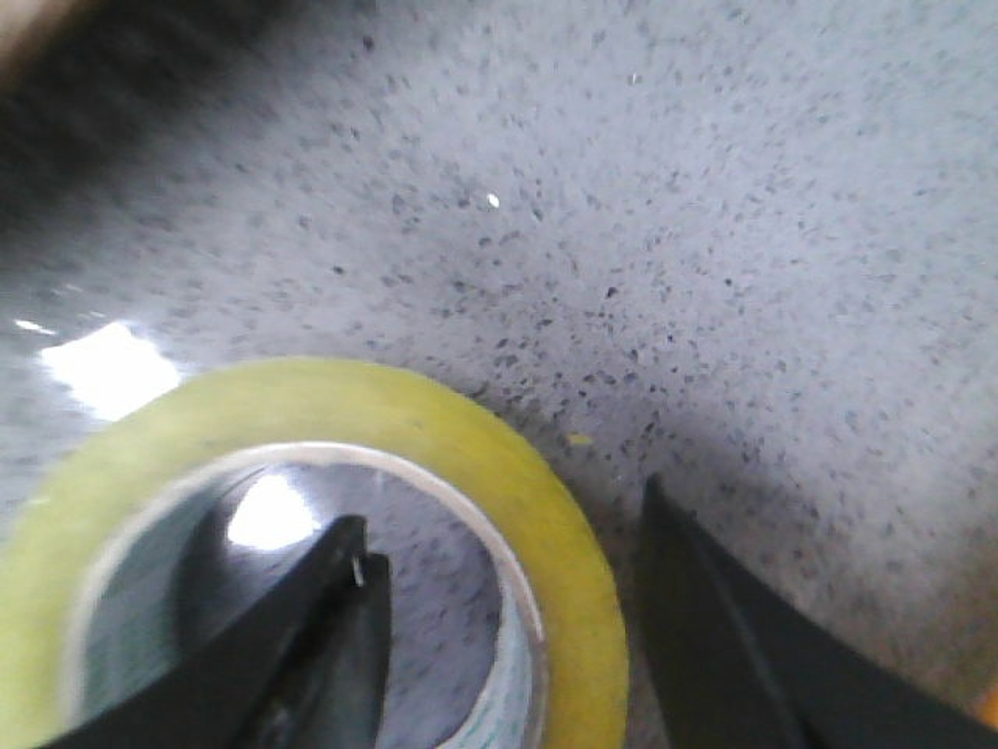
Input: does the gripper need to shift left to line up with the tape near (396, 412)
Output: yep
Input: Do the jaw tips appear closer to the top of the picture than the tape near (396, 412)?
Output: nope
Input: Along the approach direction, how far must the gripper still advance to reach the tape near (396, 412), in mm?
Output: 24
